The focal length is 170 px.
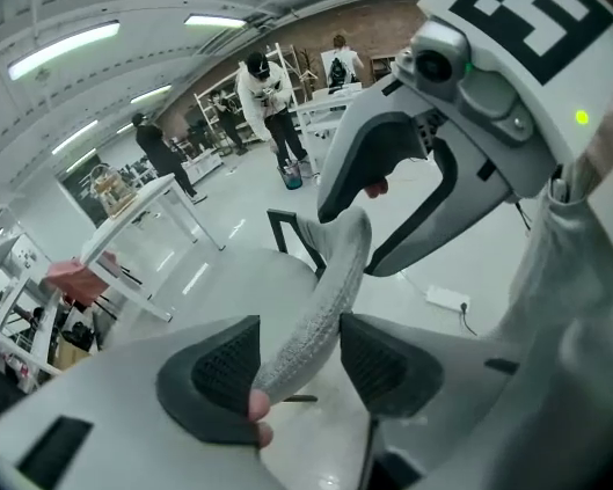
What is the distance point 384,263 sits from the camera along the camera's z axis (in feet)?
0.36

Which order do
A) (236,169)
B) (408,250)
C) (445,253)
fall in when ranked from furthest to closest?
(236,169) → (445,253) → (408,250)

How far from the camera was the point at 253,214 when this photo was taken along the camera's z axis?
178.2cm

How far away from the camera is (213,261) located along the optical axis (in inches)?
56.83

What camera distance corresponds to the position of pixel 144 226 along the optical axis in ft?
8.69

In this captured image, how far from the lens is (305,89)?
2.85m

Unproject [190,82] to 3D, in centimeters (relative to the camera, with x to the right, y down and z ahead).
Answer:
(-353.1, -488.9, 336.6)

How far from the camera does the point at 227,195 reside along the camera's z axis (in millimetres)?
2347

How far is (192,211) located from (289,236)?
0.80 m

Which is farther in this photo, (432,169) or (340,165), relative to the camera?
(432,169)

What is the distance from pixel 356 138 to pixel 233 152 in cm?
526.3

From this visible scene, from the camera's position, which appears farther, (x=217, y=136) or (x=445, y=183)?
(x=217, y=136)

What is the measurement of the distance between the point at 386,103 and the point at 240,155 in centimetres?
460.0

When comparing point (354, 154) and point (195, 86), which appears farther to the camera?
point (195, 86)

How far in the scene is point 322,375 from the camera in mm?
750

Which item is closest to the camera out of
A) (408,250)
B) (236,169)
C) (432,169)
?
(408,250)

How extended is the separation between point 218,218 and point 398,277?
6.411ft

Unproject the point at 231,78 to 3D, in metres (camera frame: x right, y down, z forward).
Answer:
(-1.878, -4.164, 3.024)

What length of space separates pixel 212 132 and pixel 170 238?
12.037 ft

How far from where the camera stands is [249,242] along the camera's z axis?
4.898ft

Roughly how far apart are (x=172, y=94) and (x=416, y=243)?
729.0cm

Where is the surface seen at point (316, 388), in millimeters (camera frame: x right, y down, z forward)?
(54, 684, 713)

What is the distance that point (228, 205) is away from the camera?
2105 millimetres
